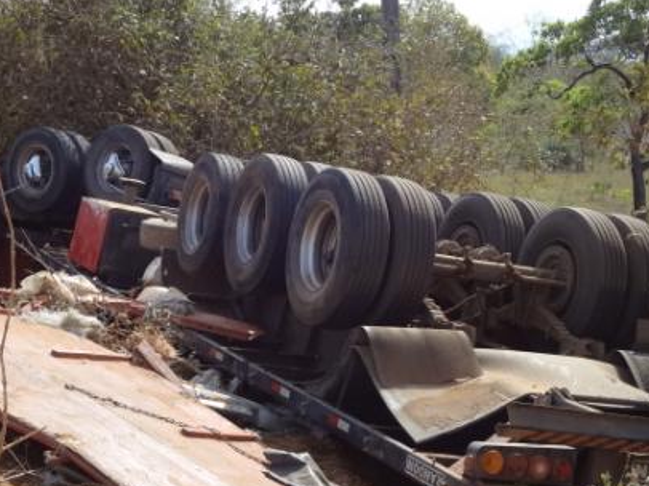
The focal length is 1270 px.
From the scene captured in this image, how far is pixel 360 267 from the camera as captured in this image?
6781mm

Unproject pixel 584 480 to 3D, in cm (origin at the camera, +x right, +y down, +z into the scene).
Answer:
(113, 104, 556)

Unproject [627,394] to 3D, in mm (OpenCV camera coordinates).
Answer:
(1480, 740, 6252)

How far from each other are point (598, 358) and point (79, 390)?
2.99 meters

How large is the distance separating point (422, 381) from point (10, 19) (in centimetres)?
1016

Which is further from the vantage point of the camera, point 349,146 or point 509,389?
point 349,146

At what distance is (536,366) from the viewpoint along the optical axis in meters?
6.46

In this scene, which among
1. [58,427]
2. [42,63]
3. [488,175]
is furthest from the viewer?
[488,175]

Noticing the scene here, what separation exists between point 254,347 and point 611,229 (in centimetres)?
229

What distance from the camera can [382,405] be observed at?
271 inches

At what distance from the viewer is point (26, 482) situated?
16.9ft

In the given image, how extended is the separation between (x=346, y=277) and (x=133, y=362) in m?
1.45

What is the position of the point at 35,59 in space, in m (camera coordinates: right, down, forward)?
(-3.38, -2.15, 14.79)

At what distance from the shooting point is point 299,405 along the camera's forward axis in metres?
6.96

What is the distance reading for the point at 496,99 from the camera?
2392cm

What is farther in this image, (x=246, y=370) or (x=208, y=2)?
(x=208, y=2)

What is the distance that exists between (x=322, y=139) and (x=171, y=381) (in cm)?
890

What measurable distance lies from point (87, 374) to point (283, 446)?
1.17 metres

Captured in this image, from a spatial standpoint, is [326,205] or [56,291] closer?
[326,205]

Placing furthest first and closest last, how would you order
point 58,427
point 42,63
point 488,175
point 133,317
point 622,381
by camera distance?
1. point 488,175
2. point 42,63
3. point 133,317
4. point 622,381
5. point 58,427

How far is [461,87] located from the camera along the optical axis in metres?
19.6

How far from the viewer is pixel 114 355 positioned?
7.22m

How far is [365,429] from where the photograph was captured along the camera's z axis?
631 centimetres
